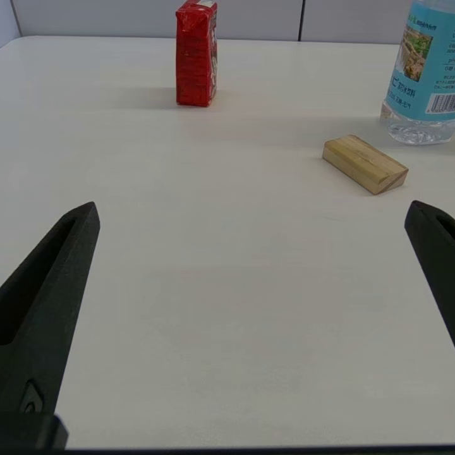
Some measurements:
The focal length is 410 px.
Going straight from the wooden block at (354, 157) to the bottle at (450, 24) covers 5 inches.
